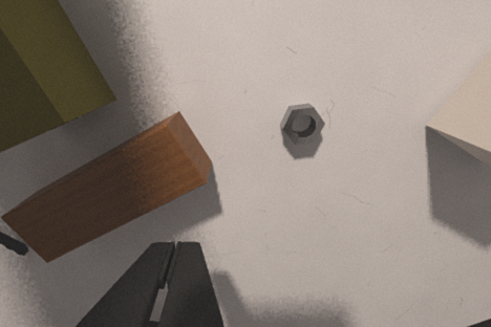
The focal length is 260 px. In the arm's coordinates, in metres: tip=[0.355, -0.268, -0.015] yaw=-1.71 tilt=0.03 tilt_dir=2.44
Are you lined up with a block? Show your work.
Block: pixel (112, 189)
Where the gripper would land: (192, 193)
Offset right in the picture ~ -0.029 m
Offset up in the picture ~ 0.016 m
Picture right, in the arm's axes = (cos(yaw), sin(yaw)) = (cos(-1.71), sin(-1.71)) = (-0.139, -0.990)
Picture up, in the arm's axes = (-sin(yaw), cos(yaw)) = (0.990, -0.139)
Move = offset right * picture right + offset up * picture up = -0.029 * (-0.139, -0.990) + 0.016 * (0.990, -0.139) = (0.020, 0.026) m
New position = tip + move = (0.355, -0.268) + (0.020, 0.026) = (0.375, -0.242) m
Distance to move = sqrt(0.020**2 + 0.026**2) = 0.033 m
Lined up (within 0.02 m)? 0.033 >= 0.02, so no
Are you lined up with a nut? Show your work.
Nut: pixel (307, 132)
Where the gripper would land: (192, 193)
Offset right in the picture ~ 0.056 m
Offset up in the picture ~ 0.034 m
Picture right, in the arm's axes = (cos(yaw), sin(yaw)) = (cos(-1.71), sin(-1.71)) = (-0.139, -0.990)
Picture up, in the arm's axes = (-sin(yaw), cos(yaw)) = (0.990, -0.139)
Move = offset right * picture right + offset up * picture up = 0.056 * (-0.139, -0.990) + 0.034 * (0.990, -0.139) = (0.026, -0.060) m
New position = tip + move = (0.355, -0.268) + (0.026, -0.060) = (0.381, -0.328) m
Distance to move = sqrt(0.026**2 + (-0.060)**2) = 0.065 m
Lined up (within 0.02 m)? 0.065 >= 0.02, so no
